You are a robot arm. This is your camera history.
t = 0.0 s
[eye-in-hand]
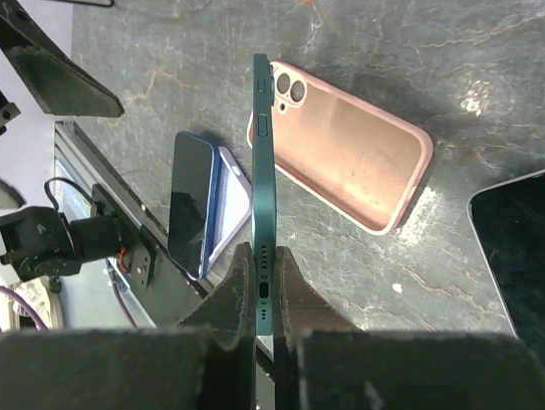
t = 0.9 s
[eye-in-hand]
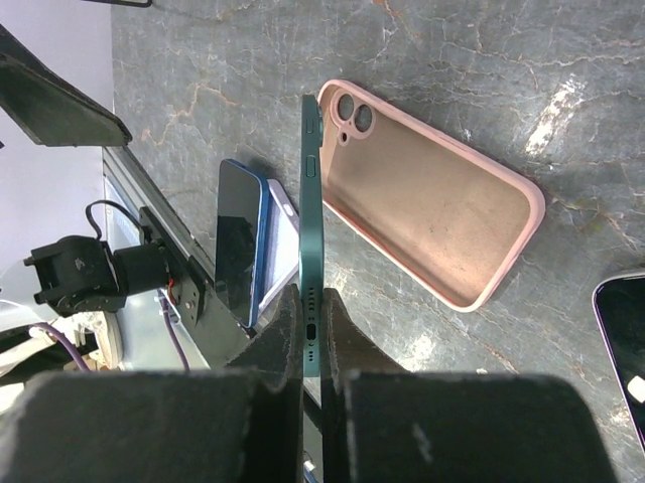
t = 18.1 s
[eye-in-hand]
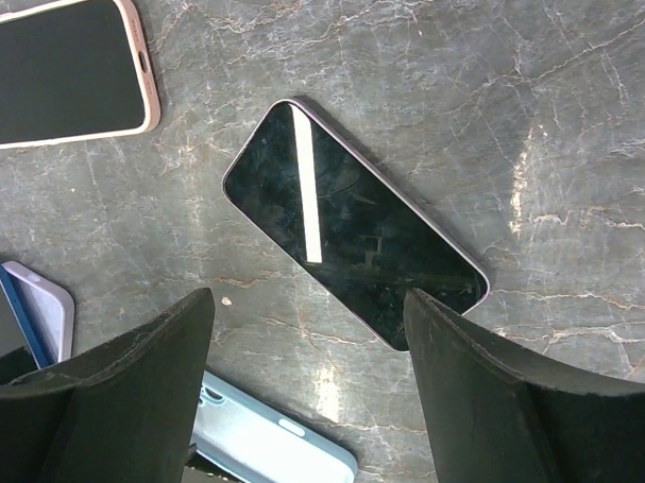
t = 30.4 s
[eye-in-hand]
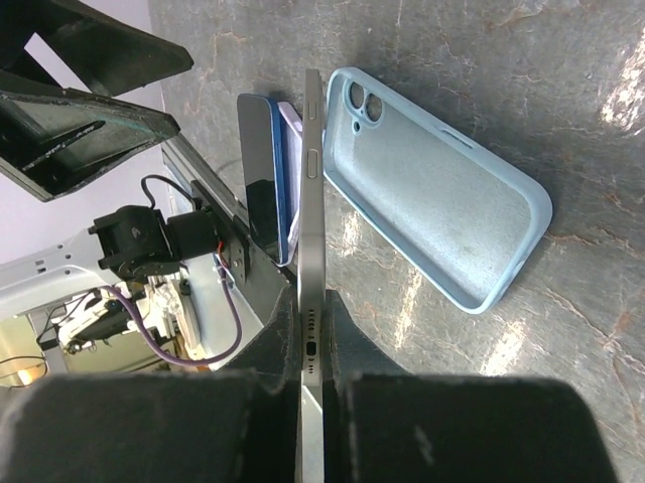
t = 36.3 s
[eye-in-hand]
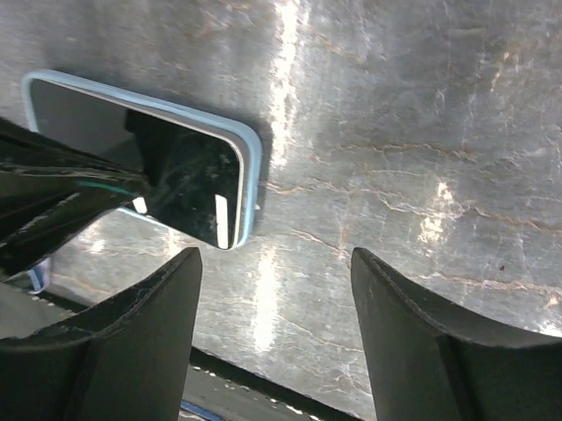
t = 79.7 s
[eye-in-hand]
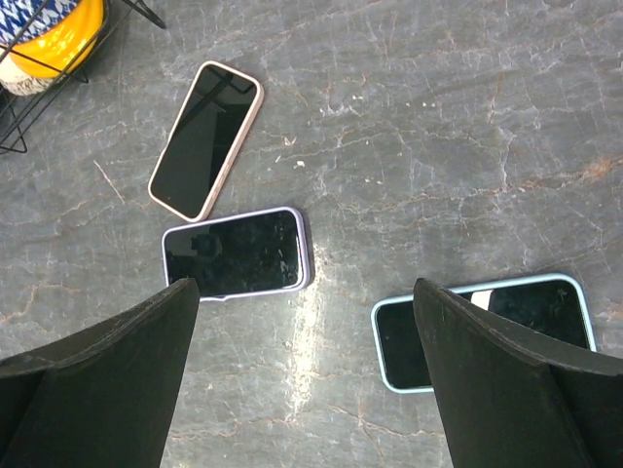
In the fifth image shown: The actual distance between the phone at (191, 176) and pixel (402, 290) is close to 0.138 m.
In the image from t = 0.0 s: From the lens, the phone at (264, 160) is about 0.132 m away.
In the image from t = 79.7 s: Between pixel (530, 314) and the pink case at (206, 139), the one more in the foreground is pixel (530, 314).
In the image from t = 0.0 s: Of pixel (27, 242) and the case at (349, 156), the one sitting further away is pixel (27, 242).
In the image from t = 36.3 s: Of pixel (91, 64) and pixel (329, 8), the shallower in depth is pixel (329, 8).
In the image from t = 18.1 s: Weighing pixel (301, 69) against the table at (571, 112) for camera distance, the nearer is the table at (571, 112).
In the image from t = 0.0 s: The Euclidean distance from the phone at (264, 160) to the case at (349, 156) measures 0.161 m.
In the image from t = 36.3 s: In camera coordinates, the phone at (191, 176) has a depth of 0.206 m.
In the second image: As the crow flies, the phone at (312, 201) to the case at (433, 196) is 0.107 m.
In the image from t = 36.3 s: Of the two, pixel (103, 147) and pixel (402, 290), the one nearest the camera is pixel (402, 290).
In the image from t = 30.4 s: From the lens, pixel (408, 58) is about 0.199 m away.
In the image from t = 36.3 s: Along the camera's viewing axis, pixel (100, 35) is 0.203 m out.
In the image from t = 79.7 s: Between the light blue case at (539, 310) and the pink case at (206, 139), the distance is 0.320 m.
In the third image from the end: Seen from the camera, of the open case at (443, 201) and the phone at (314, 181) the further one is the open case.
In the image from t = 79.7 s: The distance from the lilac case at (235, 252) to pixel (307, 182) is 0.093 m.
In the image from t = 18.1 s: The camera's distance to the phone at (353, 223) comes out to 0.219 m.
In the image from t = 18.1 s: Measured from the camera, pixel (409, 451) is 0.272 m away.
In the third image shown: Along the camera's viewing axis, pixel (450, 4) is 0.179 m out.
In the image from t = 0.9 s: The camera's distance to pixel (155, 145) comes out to 0.512 m.
